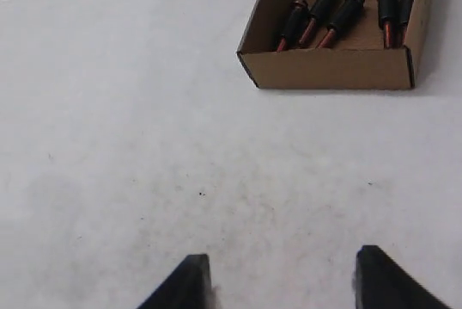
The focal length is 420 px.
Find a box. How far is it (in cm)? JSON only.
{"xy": [327, 70], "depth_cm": 35.6}
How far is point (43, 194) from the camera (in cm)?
43.6
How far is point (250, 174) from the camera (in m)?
0.362
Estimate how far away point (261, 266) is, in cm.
31.7
